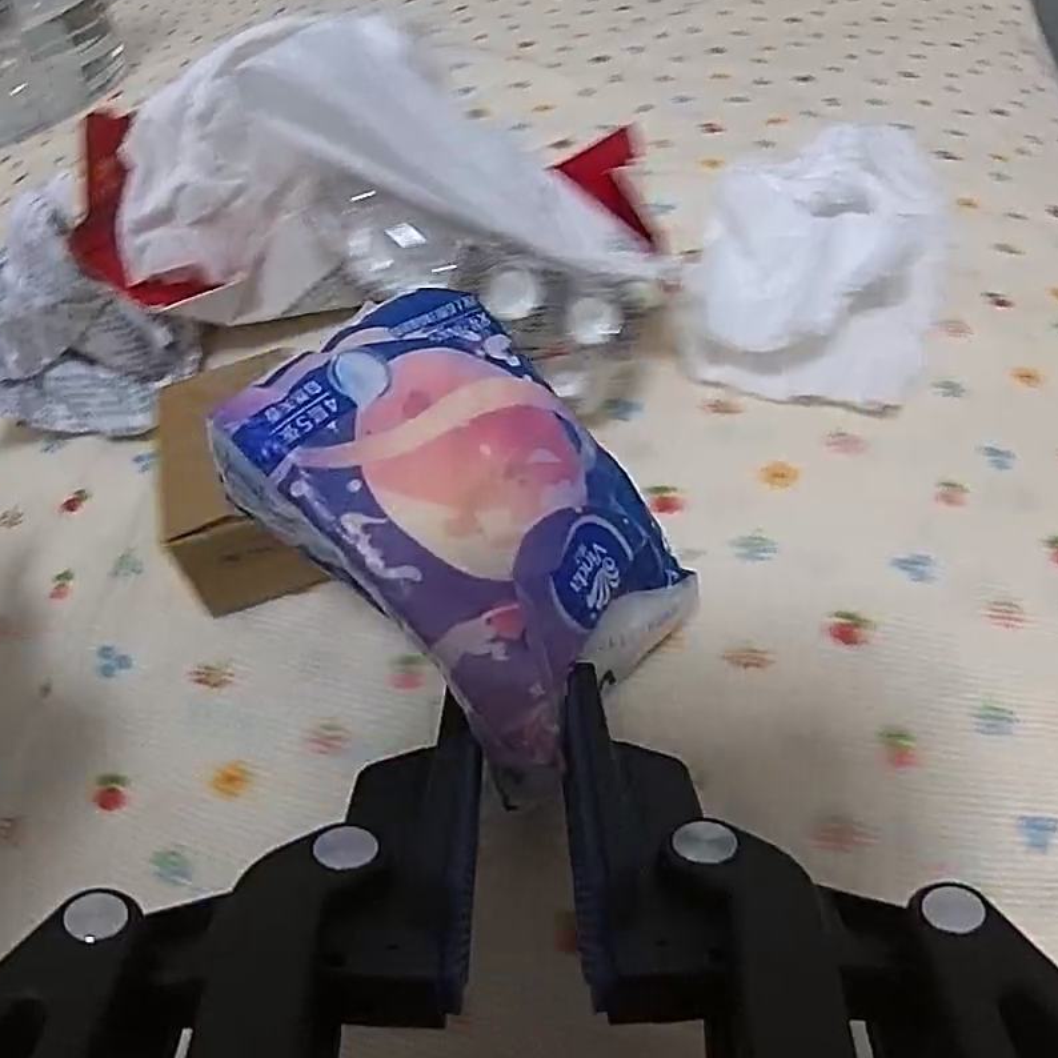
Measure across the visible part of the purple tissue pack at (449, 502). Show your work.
Real size: about 7.3 cm
Endpoints: (308, 352), (616, 680)
Apparent size = sqrt((616 - 308)^2 + (680 - 352)^2) = 450 px
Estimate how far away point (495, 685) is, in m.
0.113
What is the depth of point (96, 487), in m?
0.186
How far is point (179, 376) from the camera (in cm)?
19.5
